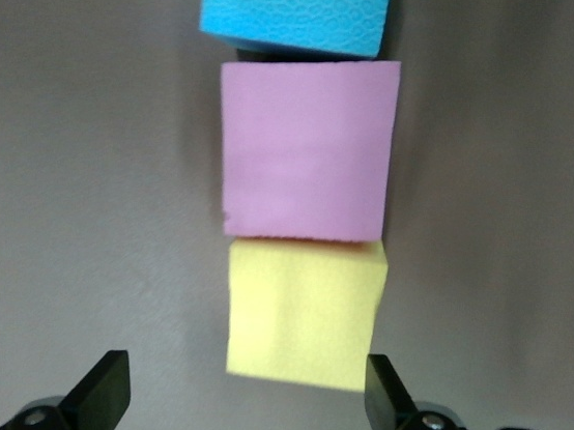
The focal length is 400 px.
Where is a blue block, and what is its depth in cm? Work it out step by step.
Location: (328, 11)
Edge pixels: (202, 13), (385, 13)
Span in the image = 385 - 202 = 183 px
True span ≈ 5.8 cm
Depth = focal length × true span / span in the image = 400 × 5.8 / 183 = 12.7 cm
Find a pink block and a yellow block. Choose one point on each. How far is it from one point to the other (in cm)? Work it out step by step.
Pink block: pixel (308, 125), depth ≈ 13.8 cm
Yellow block: pixel (306, 296), depth ≈ 16.0 cm
Offset across the image ≈ 6.3 cm
Depth offset = 16.0 - 13.8 = 2.2 cm
Straight-line distance = √(offset across the image² + depth offset²) = √(6.3² + 2.2²) = 6.7 cm
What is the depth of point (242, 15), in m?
0.13
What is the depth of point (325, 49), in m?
0.13
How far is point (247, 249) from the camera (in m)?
0.16
